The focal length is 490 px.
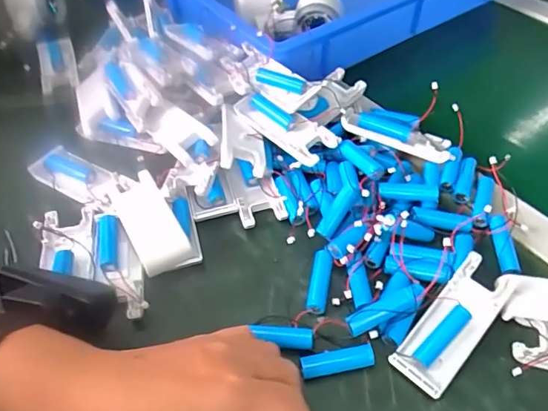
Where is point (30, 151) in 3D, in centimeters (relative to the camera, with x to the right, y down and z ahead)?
(-25.6, -5.8, 53.2)

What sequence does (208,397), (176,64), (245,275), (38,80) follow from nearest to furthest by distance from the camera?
1. (208,397)
2. (245,275)
3. (176,64)
4. (38,80)

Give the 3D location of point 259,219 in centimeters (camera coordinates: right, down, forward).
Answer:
(-1.1, 1.2, 42.9)

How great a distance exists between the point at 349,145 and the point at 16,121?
1.191 ft

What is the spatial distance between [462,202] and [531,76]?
327mm

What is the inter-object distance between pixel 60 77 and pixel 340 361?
1.473 ft

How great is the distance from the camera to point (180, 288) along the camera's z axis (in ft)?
1.30

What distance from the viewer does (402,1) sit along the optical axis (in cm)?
51.2

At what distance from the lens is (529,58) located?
63.2 cm

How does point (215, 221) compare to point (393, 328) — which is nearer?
point (393, 328)

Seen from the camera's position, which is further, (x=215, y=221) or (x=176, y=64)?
(x=176, y=64)

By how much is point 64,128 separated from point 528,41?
584 mm

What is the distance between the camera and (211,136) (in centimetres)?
44.3

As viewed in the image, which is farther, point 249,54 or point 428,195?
point 249,54

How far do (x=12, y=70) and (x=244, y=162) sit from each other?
1.117 feet

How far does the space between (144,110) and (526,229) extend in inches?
14.20

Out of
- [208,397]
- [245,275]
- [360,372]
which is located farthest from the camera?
[245,275]

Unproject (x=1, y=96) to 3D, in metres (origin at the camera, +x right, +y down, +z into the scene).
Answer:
(-0.304, -0.124, 0.563)

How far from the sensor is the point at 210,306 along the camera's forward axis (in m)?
0.39

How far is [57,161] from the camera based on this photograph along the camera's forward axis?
47.0cm

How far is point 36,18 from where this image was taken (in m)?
0.69

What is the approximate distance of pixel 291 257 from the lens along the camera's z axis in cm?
40.3

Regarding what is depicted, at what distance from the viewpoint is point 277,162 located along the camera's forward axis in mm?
452
